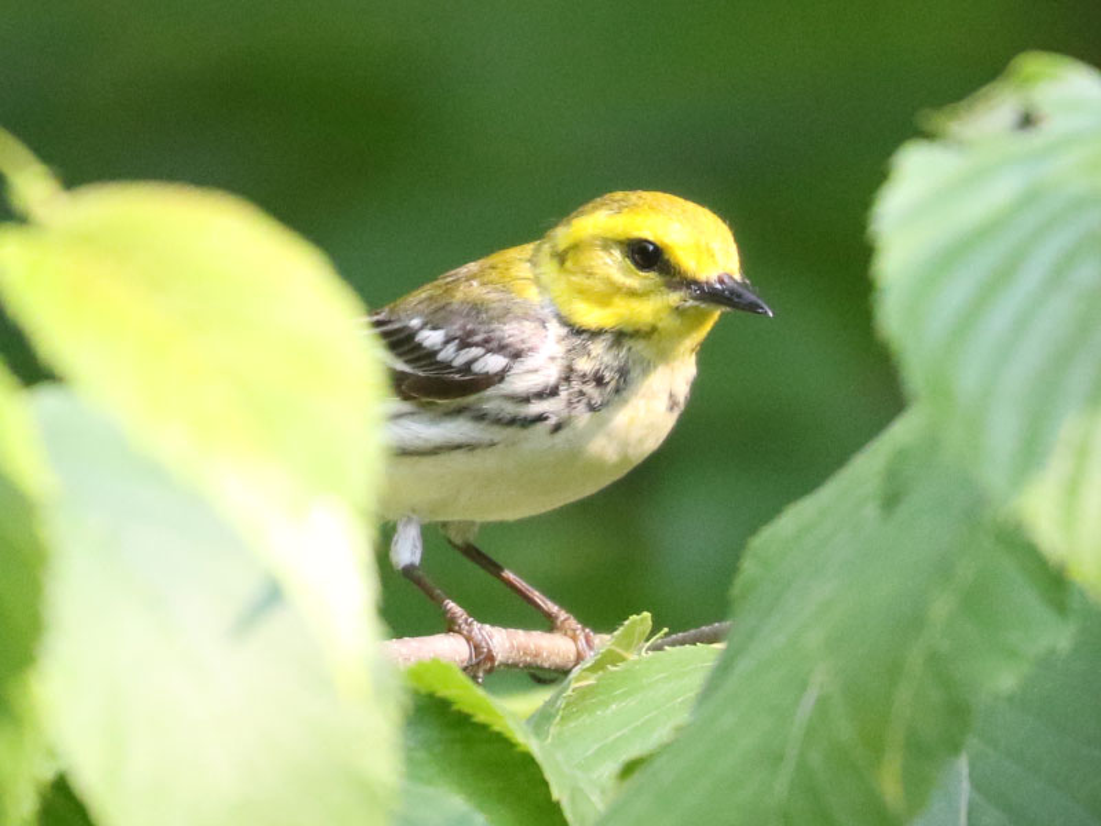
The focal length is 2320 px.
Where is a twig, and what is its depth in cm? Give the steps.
Location: (526, 647)
Edge pixels: (383, 650), (724, 636)
Apparent span = sqrt((724 - 383)^2 + (650 - 636)^2) = 341 px
Real span: about 4.2 cm
Distance = focal length * real span / apparent span = 2320 * 4.2 / 341 = 28.6 cm
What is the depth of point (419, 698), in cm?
20.3
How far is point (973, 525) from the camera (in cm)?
18.0
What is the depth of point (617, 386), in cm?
35.4
